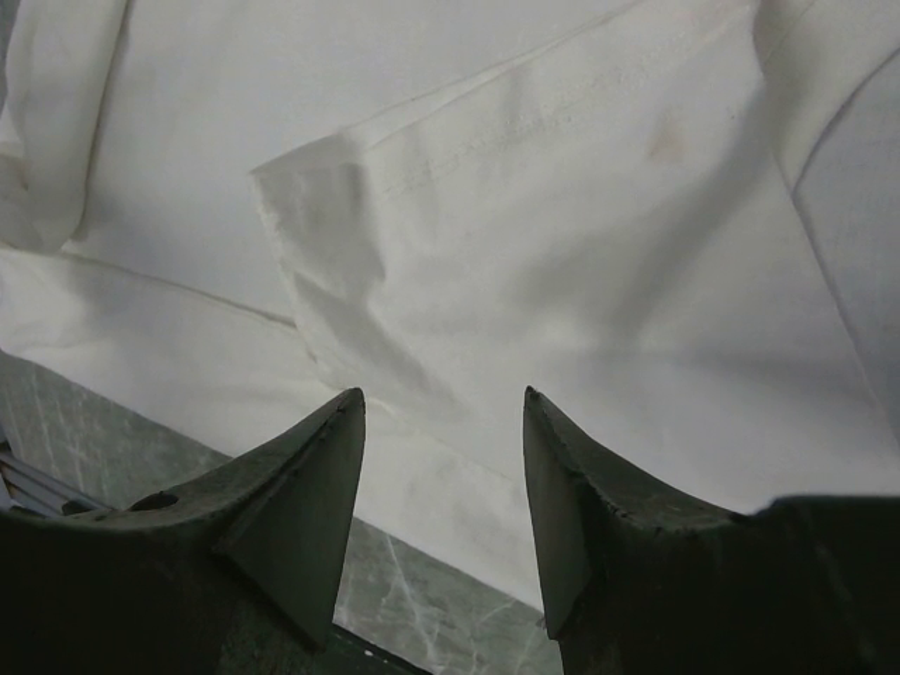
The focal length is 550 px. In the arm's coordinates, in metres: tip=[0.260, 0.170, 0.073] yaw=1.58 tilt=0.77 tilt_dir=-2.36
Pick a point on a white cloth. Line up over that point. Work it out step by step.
White cloth: at (729, 404)
Spot straight below the gripper: (545, 336)
Gap right in the picture ≈ 0.062 m
Gap up in the picture ≈ -0.010 m
Picture right, in the arm's axes = (cos(yaw), sin(yaw)) = (cos(1.58), sin(1.58)) = (-0.009, 1.000)
Picture up, in the arm's axes = (-sin(yaw), cos(yaw)) = (-1.000, -0.009)
Move = gap right × picture right + gap up × picture up = 0.062 × (-0.009, 1.000) + (-0.010) × (-1.000, -0.009) = (0.009, 0.062) m
Target = tip + move = (0.260, 0.170) + (0.009, 0.062) = (0.269, 0.232) m
Distance to move = √(0.009² + 0.062²) = 0.063 m
Lined up to begin with (within 0.02 m)? 0.063 ≥ 0.02, so no
